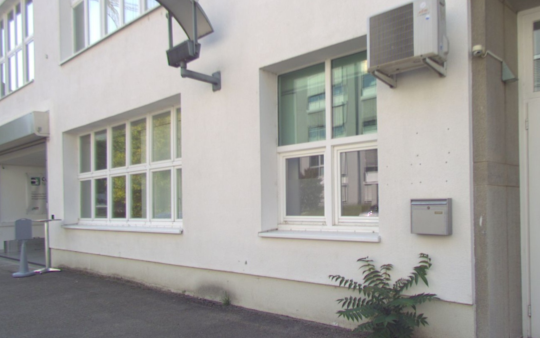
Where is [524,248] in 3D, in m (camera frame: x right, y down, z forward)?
(2.52, 0.75, 3.93)

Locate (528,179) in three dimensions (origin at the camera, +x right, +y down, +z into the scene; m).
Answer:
(2.56, 0.10, 3.99)

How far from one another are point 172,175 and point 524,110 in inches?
214

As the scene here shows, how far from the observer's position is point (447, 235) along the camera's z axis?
12.0ft

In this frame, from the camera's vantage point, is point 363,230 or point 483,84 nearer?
point 483,84

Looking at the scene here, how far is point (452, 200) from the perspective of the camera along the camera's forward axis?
3.61 meters

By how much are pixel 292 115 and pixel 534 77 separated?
9.84ft

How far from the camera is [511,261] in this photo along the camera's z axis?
146 inches

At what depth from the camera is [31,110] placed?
1152 centimetres

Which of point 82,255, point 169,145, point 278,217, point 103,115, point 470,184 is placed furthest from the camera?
point 82,255

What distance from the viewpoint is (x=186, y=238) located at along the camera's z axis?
652cm

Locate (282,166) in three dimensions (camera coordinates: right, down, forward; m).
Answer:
(0.18, -0.02, 5.68)

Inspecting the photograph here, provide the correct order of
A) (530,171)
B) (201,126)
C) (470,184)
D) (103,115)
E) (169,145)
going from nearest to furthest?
1. (470,184)
2. (530,171)
3. (201,126)
4. (169,145)
5. (103,115)

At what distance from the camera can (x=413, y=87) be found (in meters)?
4.00

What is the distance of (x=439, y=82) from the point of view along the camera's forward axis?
3.85m

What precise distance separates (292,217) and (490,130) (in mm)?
2716

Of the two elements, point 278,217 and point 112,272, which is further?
point 112,272

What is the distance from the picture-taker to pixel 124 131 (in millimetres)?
9266

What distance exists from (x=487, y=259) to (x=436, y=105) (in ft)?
4.65

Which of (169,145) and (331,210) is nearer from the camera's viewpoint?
(331,210)

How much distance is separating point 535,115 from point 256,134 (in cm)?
316

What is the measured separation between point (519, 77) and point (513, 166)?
0.89 metres

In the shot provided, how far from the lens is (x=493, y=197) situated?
3521 mm
